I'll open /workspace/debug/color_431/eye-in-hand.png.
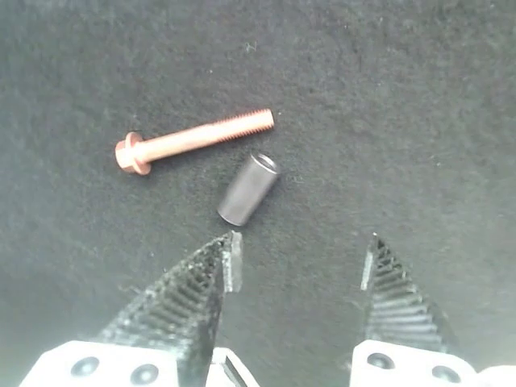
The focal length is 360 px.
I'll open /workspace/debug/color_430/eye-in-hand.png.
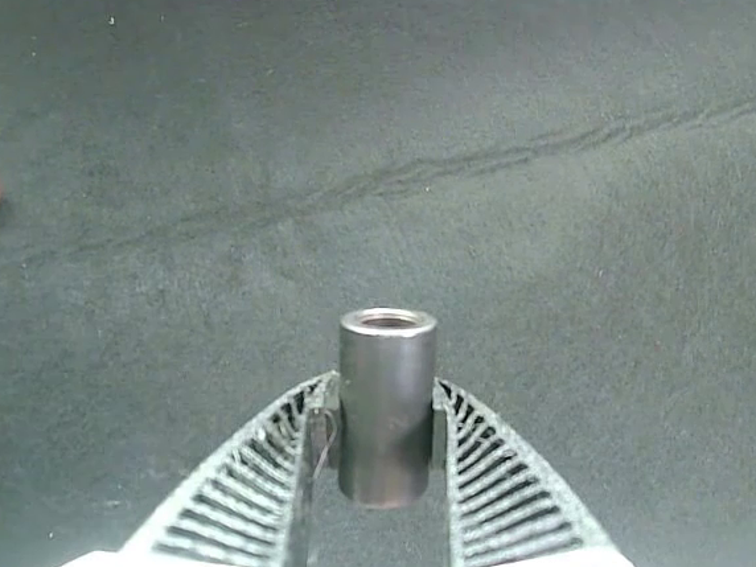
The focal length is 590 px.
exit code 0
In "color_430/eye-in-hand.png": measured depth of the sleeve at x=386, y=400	11.9 cm
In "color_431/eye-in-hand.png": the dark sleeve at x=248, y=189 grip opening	1.6 cm
